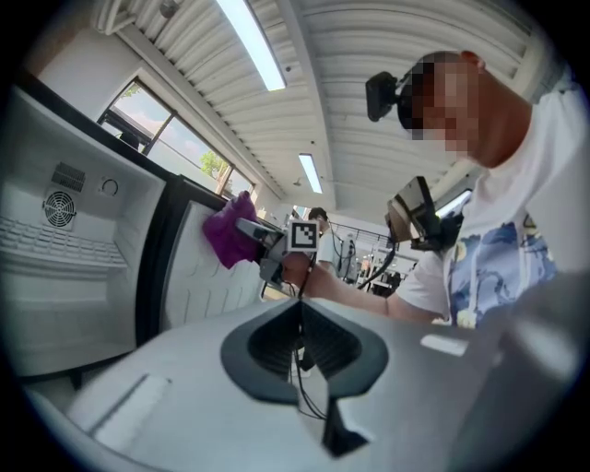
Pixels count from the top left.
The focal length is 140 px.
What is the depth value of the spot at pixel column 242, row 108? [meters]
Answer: 1.562 meters, roughly.
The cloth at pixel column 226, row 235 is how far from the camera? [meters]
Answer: Depth: 0.282 meters.
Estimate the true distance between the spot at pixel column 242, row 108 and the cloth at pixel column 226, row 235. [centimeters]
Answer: About 228.8 centimeters, straight-line.
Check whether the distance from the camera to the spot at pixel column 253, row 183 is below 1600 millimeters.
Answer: no
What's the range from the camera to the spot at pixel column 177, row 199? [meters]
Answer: Depth: 0.189 meters.
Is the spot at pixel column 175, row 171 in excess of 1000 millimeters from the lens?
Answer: yes
